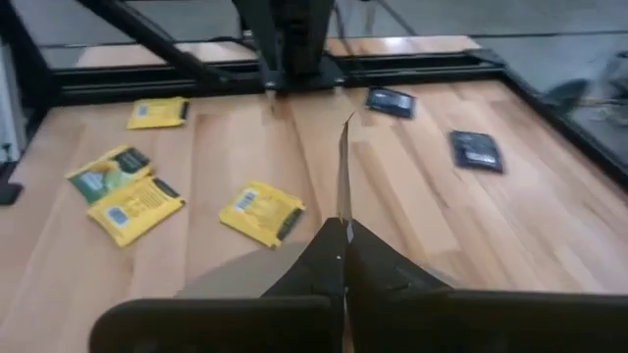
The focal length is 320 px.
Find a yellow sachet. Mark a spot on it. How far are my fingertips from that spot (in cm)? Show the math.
Where the fingertips would meet: at (341, 232), depth ≈ 10.9 cm
Yellow sachet: at (262, 214), depth ≈ 33.3 cm
Ahead = object depth - fingertip depth = 33.3 - 10.9 = 22.4 cm
Right of the fingertips ≈ -6.1 cm
Down from the fingertips ≈ 1.9 cm
Total distance = √(ahead² + right² + down²) = √(22.4² + (-6.1)² + 1.9²) = 23.3 cm
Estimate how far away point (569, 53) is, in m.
2.67
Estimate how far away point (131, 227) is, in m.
0.31
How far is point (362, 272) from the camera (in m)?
0.07
